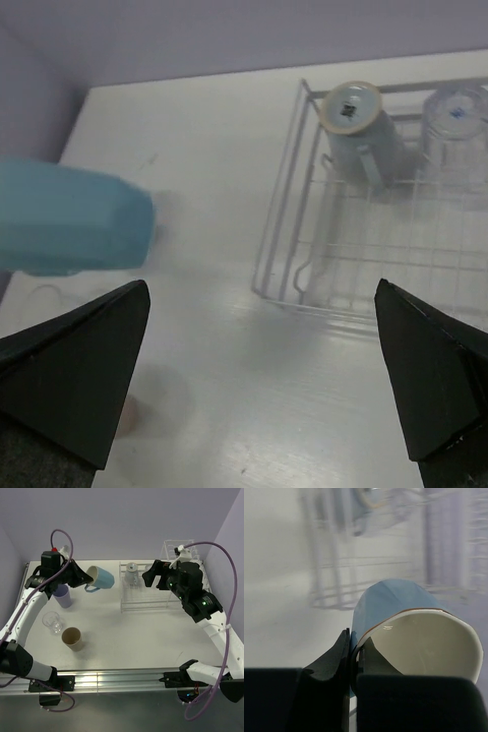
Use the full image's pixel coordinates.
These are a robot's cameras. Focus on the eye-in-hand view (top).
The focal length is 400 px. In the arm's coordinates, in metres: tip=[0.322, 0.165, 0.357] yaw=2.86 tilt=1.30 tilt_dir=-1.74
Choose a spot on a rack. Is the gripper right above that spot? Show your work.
Rack: pixel (297, 218)
Spot straight below the gripper: (395, 371)
Offset right in the image ≈ -0.108 m
Offset up in the image ≈ 0.204 m
Image right, in the arm's axes = (cos(yaw), sin(yaw)) = (cos(2.86), sin(2.86)) = (-0.961, 0.278)
Image up, in the arm's axes = (-sin(yaw), cos(yaw)) = (-0.278, -0.961)
Move = offset right × image right + offset up × image up = -0.108 × (-0.961, 0.278) + 0.204 × (-0.278, -0.961) = (0.047, -0.226) m
Target = tip + move = (0.322, 0.165) + (0.047, -0.226) = (0.369, -0.061) m
Distance to move = √(0.047² + (-0.226)²) = 0.231 m
Lined up (within 0.02 m)? 0.231 ≥ 0.02, so no
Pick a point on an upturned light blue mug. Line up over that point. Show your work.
Upturned light blue mug: pixel (356, 124)
Spot straight below the gripper: (395, 371)
Offset right in the image ≈ 0.008 m, ignoring height (the point only appears left of the landing spot because of the viewpoint)
Offset up in the image ≈ 0.229 m
Image right, in the arm's axes = (cos(yaw), sin(yaw)) = (cos(2.86), sin(2.86)) = (-0.961, 0.278)
Image up, in the arm's axes = (-sin(yaw), cos(yaw)) = (-0.278, -0.961)
Move = offset right × image right + offset up × image up = 0.008 × (-0.961, 0.278) + 0.229 × (-0.278, -0.961) = (-0.071, -0.218) m
Target = tip + move = (0.322, 0.165) + (-0.071, -0.218) = (0.251, -0.053) m
Distance to move = √((-0.071)² + (-0.218)²) = 0.229 m
Lined up already (within 0.02 m)? 0.229 ≥ 0.02, so no
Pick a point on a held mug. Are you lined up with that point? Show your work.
Held mug: pixel (63, 229)
Spot straight below the gripper: (395, 371)
Offset right in the image ≈ -0.170 m
Offset up in the image ≈ 0.074 m
Image right, in the arm's axes = (cos(yaw), sin(yaw)) = (cos(2.86), sin(2.86)) = (-0.961, 0.278)
Image up, in the arm's axes = (-sin(yaw), cos(yaw)) = (-0.278, -0.961)
Move = offset right × image right + offset up × image up = -0.170 × (-0.961, 0.278) + 0.074 × (-0.278, -0.961) = (0.143, -0.118) m
Target = tip + move = (0.322, 0.165) + (0.143, -0.118) = (0.465, 0.047) m
Distance to move = √(0.143² + (-0.118)²) = 0.185 m
Lined up (within 0.02 m)? 0.185 ≥ 0.02, so no
